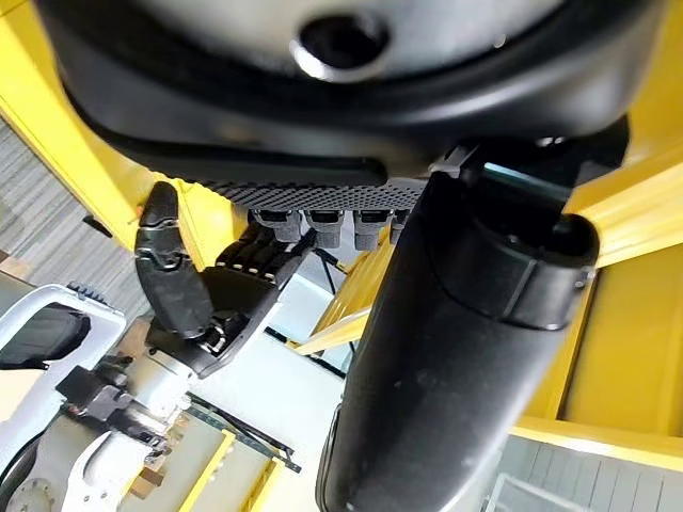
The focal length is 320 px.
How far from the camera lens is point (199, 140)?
0.194ft

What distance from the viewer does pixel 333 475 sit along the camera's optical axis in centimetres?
10.0

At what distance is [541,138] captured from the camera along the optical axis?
5.4cm

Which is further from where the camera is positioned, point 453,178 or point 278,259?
point 278,259

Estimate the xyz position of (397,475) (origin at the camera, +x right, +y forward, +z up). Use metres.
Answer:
(0.010, 0.081, -0.051)

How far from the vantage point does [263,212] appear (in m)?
0.125

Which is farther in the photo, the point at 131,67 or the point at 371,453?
the point at 371,453

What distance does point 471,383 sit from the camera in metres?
0.068

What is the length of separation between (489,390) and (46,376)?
108.8 centimetres

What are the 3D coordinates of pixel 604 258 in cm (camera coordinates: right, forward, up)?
(15.9, 20.8, 0.7)

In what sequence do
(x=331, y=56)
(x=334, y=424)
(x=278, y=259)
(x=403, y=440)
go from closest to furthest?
(x=331, y=56) → (x=403, y=440) → (x=334, y=424) → (x=278, y=259)

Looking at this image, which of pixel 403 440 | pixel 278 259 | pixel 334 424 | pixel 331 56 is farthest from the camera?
pixel 278 259

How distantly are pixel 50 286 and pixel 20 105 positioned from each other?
34.1 cm

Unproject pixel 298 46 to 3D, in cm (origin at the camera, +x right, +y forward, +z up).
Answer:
(-0.8, 4.4, 3.0)

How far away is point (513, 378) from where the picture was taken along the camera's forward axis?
0.223 feet

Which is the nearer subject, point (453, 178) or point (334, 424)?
point (453, 178)

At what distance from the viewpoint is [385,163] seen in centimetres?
6.3

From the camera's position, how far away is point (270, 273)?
0.886ft

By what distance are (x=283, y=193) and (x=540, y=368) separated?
78 mm

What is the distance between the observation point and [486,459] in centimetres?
7.8

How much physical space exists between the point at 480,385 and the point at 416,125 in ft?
0.173

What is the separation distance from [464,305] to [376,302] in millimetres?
24
